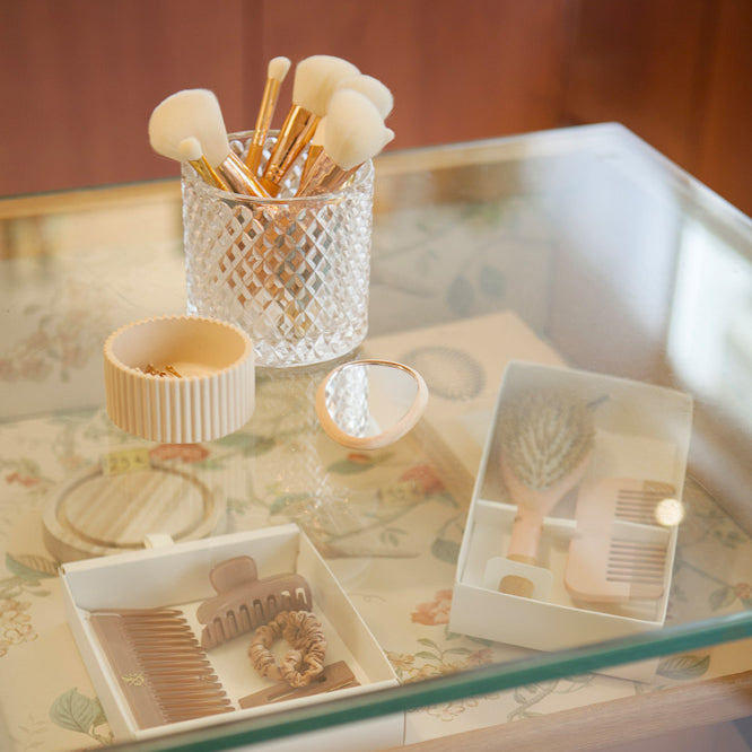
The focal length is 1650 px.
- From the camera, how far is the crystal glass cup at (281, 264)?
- 87.0 cm
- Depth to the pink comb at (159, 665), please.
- 73.1 cm
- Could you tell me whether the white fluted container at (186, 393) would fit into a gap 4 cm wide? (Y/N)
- N
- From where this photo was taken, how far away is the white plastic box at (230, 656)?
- 74.3 cm
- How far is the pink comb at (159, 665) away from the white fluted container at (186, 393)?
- 13.8 cm
